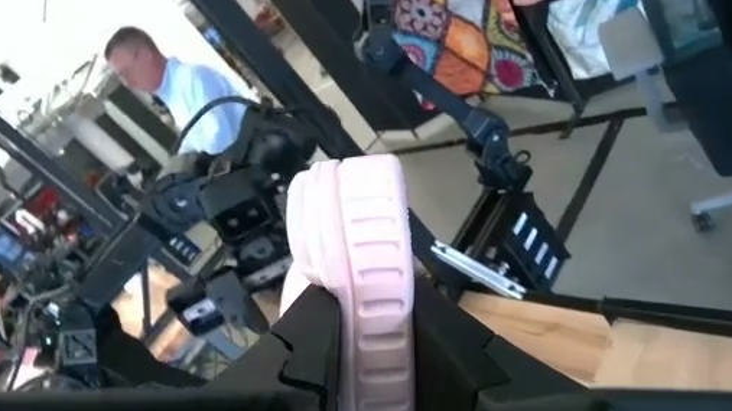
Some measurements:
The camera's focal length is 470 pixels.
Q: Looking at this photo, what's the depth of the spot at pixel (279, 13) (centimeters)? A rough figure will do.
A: 343 cm.
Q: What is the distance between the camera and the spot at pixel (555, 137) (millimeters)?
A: 2444 mm.
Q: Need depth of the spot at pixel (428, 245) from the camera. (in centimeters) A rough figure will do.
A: 77 cm.
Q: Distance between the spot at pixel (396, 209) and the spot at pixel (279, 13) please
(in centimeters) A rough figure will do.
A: 368 cm.
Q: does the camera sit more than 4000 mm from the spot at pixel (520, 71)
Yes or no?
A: No.
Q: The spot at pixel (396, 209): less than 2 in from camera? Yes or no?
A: No.
